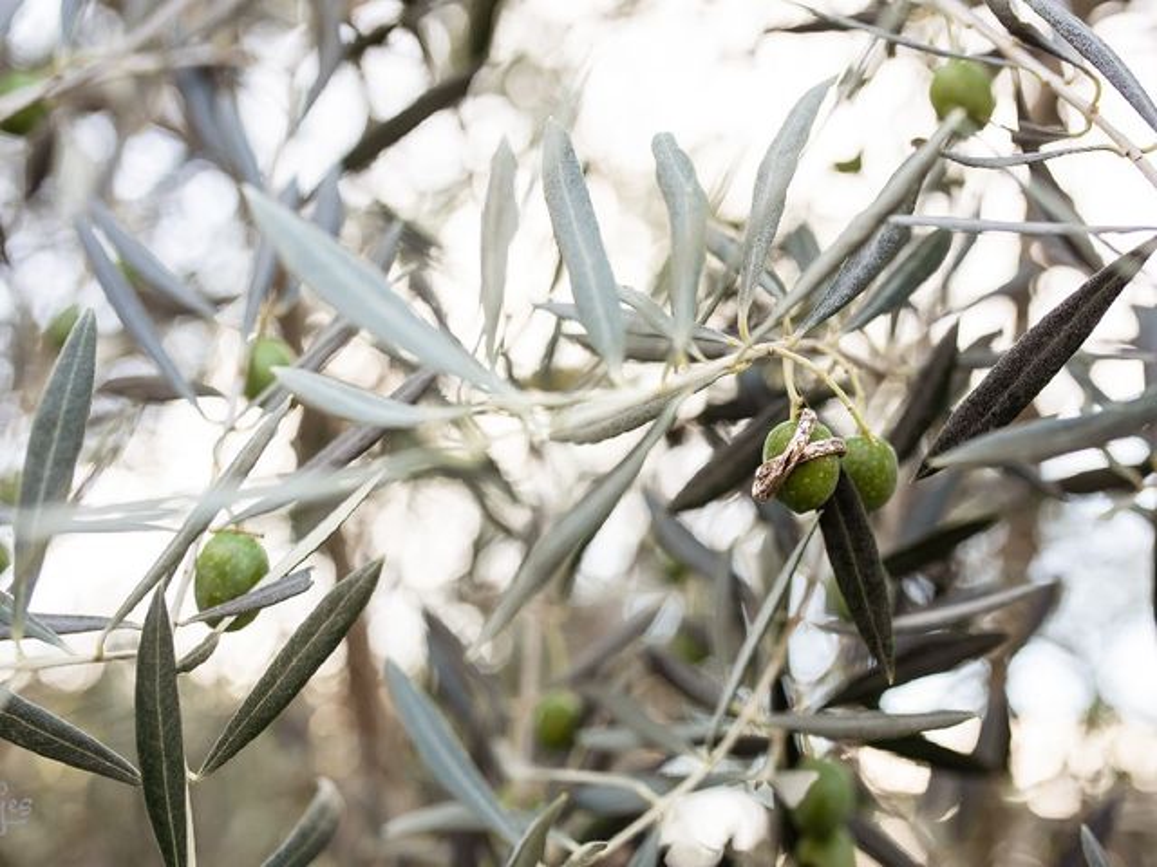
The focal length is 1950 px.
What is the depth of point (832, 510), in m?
0.37
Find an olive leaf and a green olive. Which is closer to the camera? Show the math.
Olive leaf: pixel (53, 459), depth ≈ 34.8 cm
Green olive: pixel (228, 571), depth ≈ 40.7 cm
Compare the depths: 34.8 < 40.7
Closer: olive leaf
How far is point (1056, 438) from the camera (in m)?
0.32
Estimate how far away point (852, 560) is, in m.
0.38
